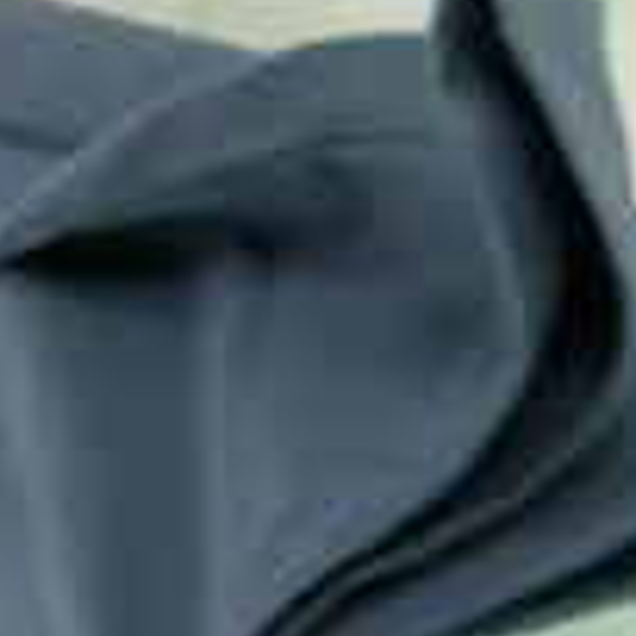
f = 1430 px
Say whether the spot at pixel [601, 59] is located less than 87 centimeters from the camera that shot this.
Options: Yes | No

Yes

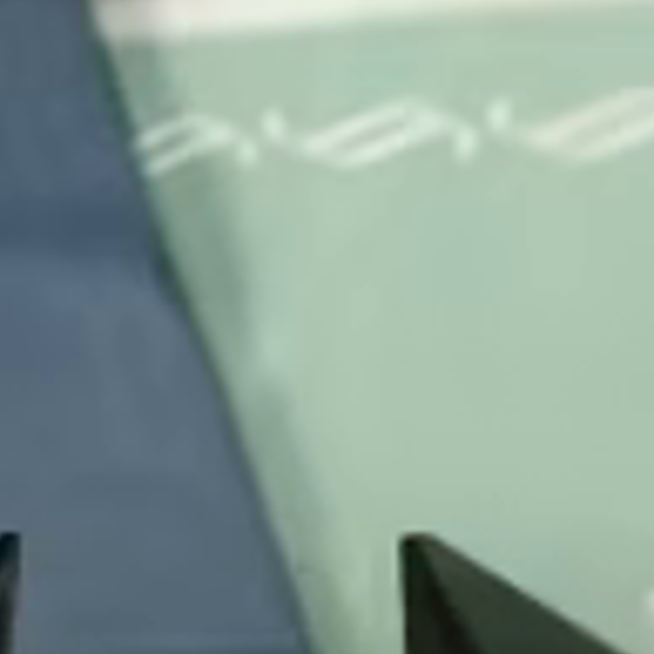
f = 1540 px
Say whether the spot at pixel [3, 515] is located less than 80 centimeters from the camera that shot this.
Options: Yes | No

Yes

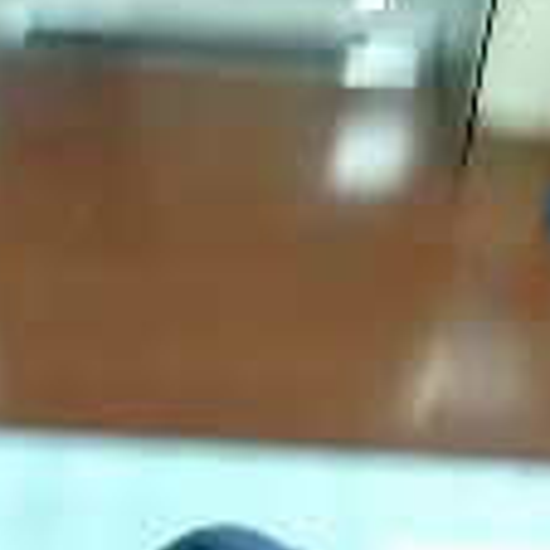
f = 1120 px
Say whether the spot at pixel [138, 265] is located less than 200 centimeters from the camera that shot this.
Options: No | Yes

Yes

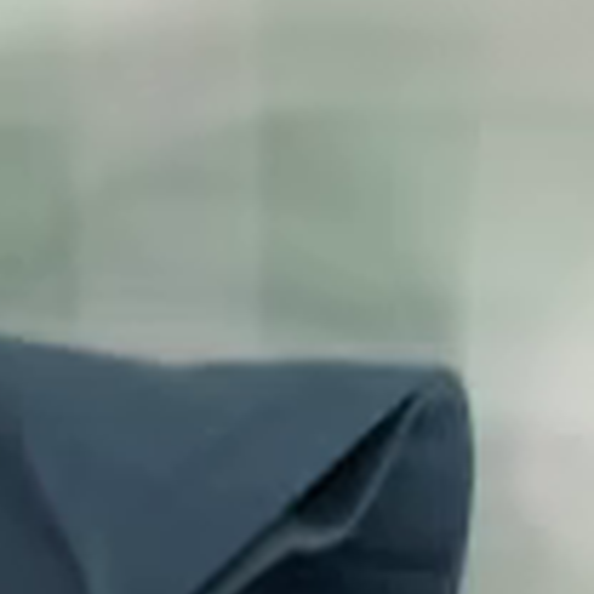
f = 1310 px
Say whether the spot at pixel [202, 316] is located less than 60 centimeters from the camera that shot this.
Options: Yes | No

Yes

